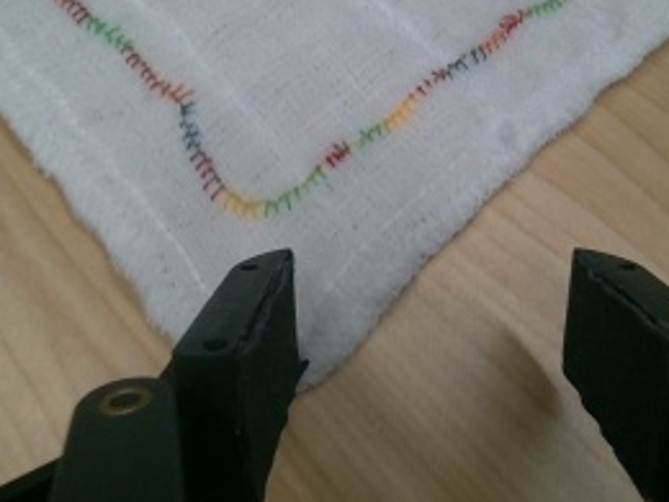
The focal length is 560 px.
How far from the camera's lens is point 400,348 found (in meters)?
0.11

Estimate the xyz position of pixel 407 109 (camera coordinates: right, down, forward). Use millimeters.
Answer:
(18, -35, 137)

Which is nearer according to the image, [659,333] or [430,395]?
[659,333]

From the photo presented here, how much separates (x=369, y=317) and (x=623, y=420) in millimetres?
53

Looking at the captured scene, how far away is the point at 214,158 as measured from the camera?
0.13 meters

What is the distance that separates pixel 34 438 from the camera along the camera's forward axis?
103mm

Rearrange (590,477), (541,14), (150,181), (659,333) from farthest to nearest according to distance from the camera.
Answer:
(541,14)
(150,181)
(590,477)
(659,333)

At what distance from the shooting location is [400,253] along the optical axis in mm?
120

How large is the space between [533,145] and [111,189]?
0.10 meters

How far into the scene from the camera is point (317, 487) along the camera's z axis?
0.10 metres

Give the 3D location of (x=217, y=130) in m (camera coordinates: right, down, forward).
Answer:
(-0.027, -0.028, 0.133)

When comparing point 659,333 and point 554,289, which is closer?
point 659,333

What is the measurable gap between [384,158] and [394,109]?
1.5 cm

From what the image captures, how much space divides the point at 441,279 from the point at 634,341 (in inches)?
2.00

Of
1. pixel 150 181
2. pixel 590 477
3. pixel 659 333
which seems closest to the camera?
pixel 659 333

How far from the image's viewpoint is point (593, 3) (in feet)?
0.51

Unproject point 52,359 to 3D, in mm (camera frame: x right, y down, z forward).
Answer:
(-52, 20, 109)

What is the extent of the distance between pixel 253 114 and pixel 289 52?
2.1 centimetres

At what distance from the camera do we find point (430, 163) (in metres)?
0.13

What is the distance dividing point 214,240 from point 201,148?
0.079ft

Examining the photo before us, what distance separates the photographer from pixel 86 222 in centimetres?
12.2

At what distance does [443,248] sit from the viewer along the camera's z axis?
0.397ft

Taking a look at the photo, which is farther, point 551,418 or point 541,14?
point 541,14
